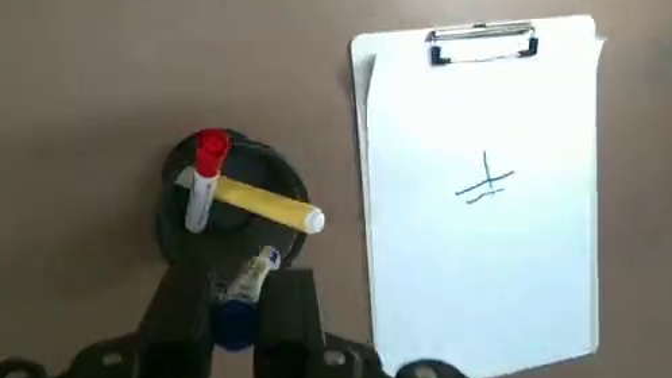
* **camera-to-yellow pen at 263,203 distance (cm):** 31.1
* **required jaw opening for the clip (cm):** 3.0
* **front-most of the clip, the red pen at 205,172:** red pen
